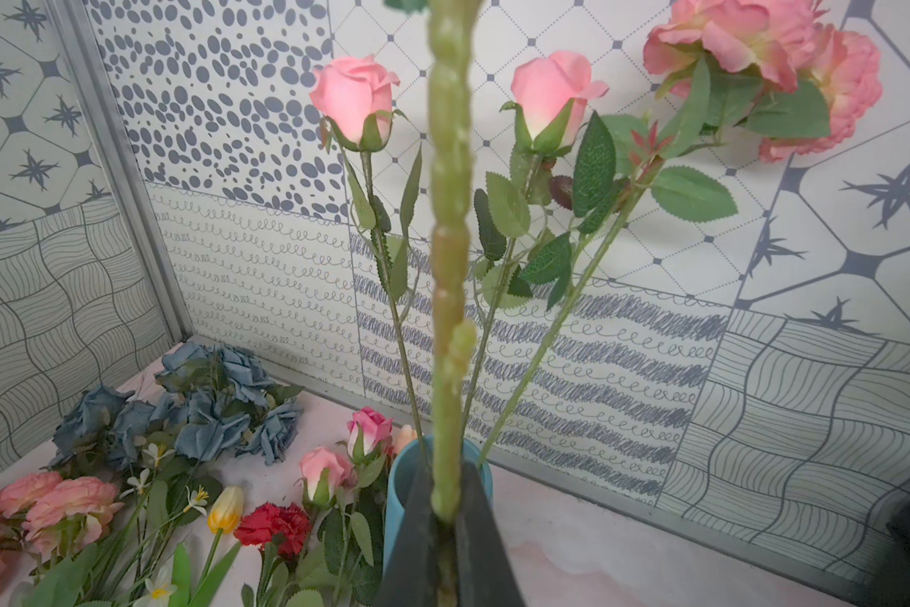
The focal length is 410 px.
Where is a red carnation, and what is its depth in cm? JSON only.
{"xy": [276, 518], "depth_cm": 40.2}
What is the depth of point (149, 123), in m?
0.579
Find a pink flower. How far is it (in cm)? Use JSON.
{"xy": [743, 11], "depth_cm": 19.7}
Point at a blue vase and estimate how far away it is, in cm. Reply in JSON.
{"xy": [405, 463], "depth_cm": 29.6}
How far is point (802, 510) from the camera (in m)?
0.424
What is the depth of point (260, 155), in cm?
52.3
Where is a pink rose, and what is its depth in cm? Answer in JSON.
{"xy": [353, 89], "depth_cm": 26.6}
